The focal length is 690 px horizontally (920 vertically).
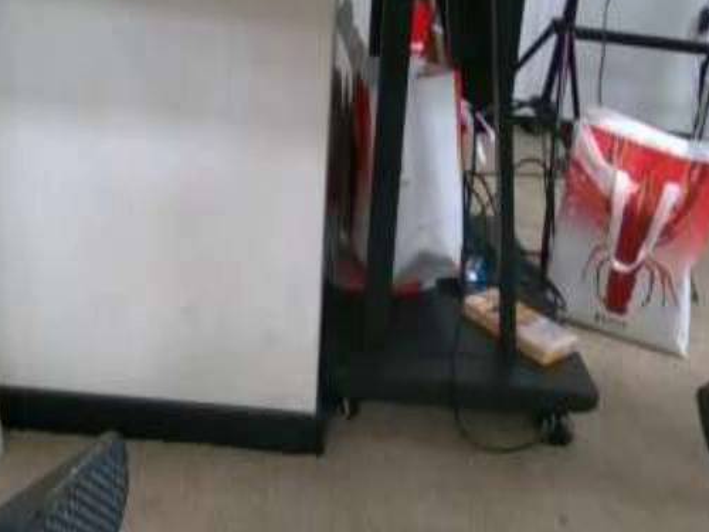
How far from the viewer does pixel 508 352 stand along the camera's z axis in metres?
1.062

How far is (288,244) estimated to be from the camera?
0.878 m

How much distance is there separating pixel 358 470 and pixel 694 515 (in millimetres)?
466

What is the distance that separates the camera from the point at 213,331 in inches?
35.78

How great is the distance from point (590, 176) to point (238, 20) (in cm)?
78.1

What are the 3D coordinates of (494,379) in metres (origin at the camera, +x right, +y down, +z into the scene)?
(0.212, 0.129, 1.019)

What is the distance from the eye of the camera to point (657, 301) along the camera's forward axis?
1308mm

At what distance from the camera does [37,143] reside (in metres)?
0.843

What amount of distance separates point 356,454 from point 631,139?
2.382 ft

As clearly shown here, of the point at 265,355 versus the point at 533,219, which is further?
the point at 533,219

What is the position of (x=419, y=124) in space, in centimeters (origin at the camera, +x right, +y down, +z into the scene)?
(10.2, -15.6, 106.2)

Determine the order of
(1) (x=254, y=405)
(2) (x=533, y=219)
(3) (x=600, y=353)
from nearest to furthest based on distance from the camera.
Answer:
(1) (x=254, y=405)
(3) (x=600, y=353)
(2) (x=533, y=219)

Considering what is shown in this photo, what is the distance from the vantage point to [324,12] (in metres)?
0.809

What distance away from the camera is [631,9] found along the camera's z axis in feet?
9.274

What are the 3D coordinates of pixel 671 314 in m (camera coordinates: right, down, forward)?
(0.608, 0.071, 1.307)

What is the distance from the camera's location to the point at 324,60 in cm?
82.2

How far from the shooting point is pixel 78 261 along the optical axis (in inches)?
34.68

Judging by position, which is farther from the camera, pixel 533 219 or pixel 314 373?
pixel 533 219

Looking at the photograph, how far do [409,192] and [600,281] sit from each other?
0.483 meters

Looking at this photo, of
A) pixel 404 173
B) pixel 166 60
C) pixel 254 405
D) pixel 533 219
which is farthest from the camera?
pixel 533 219

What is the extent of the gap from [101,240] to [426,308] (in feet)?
1.766

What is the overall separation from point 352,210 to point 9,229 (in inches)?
20.40
